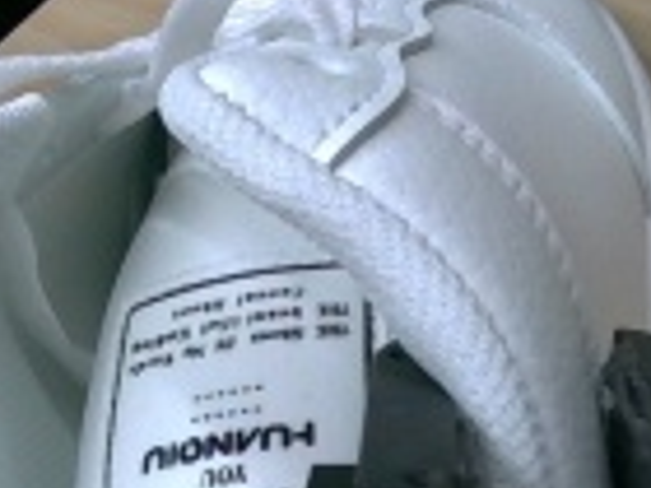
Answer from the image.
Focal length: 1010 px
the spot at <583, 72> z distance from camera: 17.0 cm
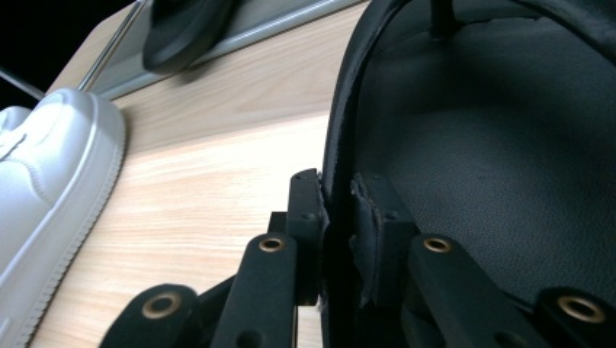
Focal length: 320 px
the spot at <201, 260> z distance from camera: 17.7 cm
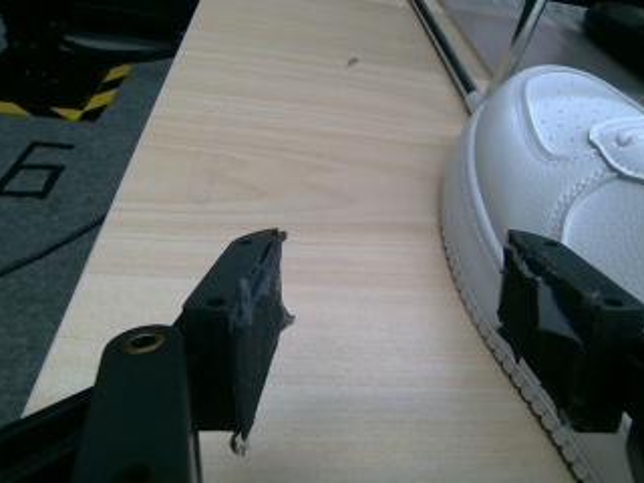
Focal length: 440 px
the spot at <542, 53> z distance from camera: 35.0 cm
